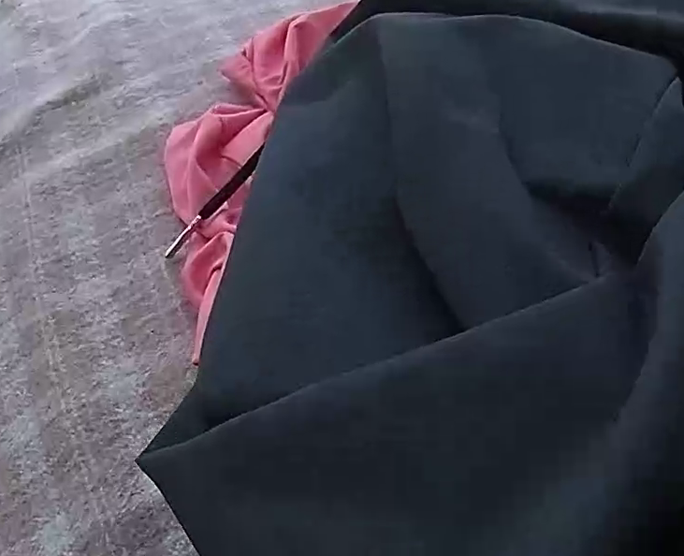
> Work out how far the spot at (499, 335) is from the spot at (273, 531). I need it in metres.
0.06 m
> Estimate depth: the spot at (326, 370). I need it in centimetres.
12 cm
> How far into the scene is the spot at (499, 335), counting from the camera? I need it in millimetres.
107 mm
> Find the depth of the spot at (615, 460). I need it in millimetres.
87 mm
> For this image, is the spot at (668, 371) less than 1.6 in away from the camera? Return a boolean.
false
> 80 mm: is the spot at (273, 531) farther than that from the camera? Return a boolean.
true
